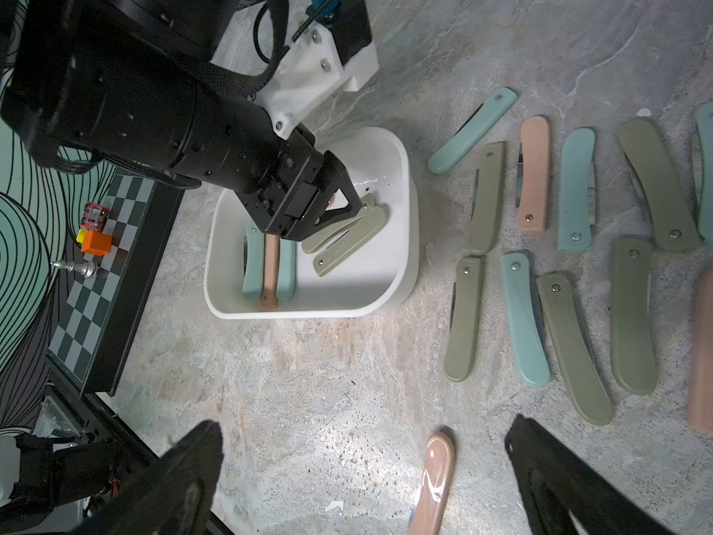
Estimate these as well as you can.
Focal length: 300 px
Q1. Depth-wise, how much farther is point 19,450 than point 368,226 (mm)? Tell me briefly.
A1. About 52mm further away.

Q2. I want to know how far point 273,453 is from the camera. Report lengths in mm. Tell me briefly.
A2. Somewhere near 322mm.

Q3. Estimate, in the real 3D scene, the distance from point 173,219 to point 643,442. Report lengths in mm. Tell me briefly.
A3. Best guess: 604mm.

Q4. Compare the depth of point 643,442 and point 308,336. Which is farther? Tell me briefly.
A4. Point 308,336.

Q5. Give the depth of point 21,384 relative to the camera. Report lengths in mm. Tell me briefly.
A5. I'd estimate 590mm.

Q6. Give the 3D distance separating point 273,453 and point 21,384. Report lengths in mm. Tell me briefly.
A6. Roughly 623mm in a straight line.

Q7. Straight-line distance, point 19,450 to point 308,336 (mm)? Tell me briefly.
A7. Best guess: 377mm.

